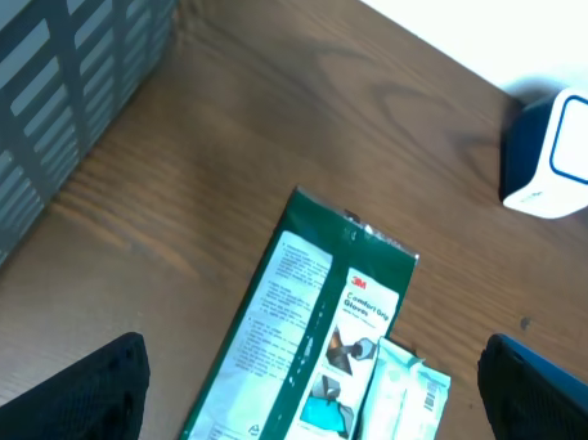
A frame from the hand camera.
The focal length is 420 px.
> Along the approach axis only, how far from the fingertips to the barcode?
8 inches
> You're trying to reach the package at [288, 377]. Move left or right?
left
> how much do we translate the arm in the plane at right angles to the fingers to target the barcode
right by 4 inches / down by 9 inches
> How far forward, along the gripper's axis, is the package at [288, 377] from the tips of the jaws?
7 inches
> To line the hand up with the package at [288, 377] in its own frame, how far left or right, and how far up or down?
left by 1 inch / down by 8 inches
